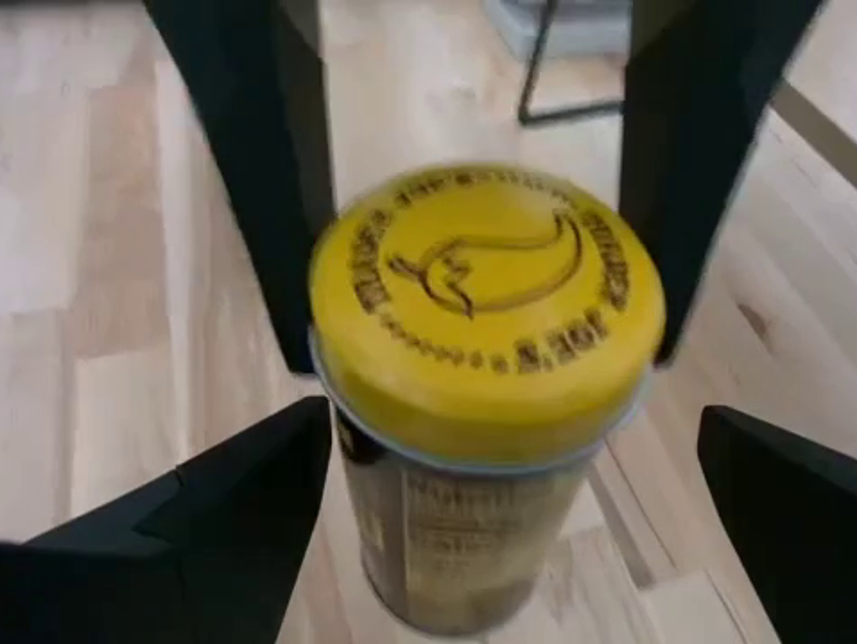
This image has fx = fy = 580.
1. How do I get my jaws over to the lid? Need all three directions. [cm]
Should be 0.8cm left, 3.4cm up and 2.6cm back.
